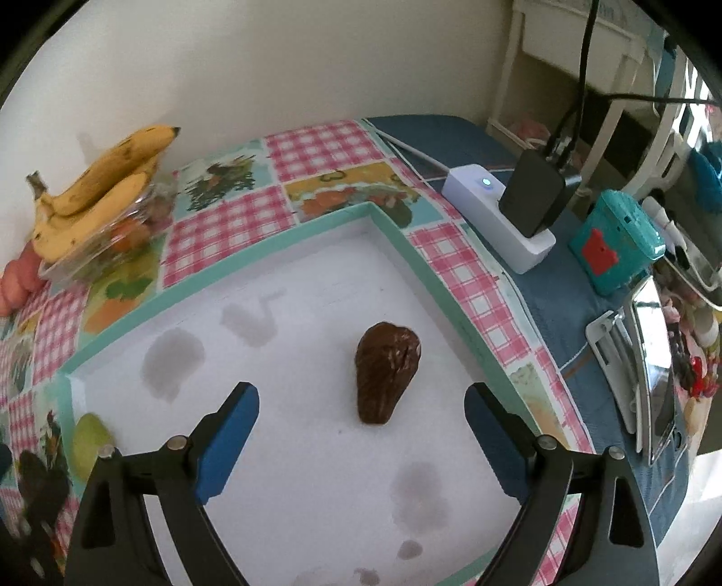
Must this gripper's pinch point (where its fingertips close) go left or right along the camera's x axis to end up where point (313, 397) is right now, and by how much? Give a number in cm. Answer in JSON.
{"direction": "left", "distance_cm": 2.8}

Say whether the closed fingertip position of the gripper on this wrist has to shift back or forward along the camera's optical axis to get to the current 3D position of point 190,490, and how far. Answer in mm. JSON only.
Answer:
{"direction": "back", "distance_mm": 80}

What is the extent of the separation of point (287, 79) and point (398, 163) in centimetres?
18.8

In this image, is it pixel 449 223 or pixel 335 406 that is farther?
pixel 449 223

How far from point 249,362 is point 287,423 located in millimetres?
45

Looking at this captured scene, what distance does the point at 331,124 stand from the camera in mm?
313

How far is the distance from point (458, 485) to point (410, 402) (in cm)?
6.0

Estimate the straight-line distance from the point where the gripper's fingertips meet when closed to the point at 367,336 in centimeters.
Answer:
2.9

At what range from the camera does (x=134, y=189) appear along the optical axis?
180mm

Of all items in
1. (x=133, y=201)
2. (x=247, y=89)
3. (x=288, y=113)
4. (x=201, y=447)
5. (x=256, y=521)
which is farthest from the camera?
(x=288, y=113)

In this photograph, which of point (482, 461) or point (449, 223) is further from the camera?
point (449, 223)

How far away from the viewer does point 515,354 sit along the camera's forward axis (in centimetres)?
17.2

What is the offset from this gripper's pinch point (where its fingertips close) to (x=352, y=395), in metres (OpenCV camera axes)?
(-0.005, 0.013, 0.025)

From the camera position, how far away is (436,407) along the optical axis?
15.1 cm

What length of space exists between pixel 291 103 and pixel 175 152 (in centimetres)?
17.0

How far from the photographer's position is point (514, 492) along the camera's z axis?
0.199ft

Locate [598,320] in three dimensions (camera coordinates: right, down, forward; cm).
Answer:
(21.9, 1.0, 18.4)

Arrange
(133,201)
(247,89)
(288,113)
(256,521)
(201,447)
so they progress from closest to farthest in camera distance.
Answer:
1. (201,447)
2. (256,521)
3. (133,201)
4. (247,89)
5. (288,113)

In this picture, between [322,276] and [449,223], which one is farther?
[449,223]

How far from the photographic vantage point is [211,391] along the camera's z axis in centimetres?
15.2

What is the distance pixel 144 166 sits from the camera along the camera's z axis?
188 millimetres

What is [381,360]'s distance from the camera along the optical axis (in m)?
0.137

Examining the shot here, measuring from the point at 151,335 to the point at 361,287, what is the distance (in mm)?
160

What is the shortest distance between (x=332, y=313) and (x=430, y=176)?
0.193 metres

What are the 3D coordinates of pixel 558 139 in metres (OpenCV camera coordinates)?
(0.138, -0.118, 0.127)

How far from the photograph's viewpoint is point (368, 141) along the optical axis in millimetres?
294

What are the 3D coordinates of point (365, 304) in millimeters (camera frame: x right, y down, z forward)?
(4, -3, 180)
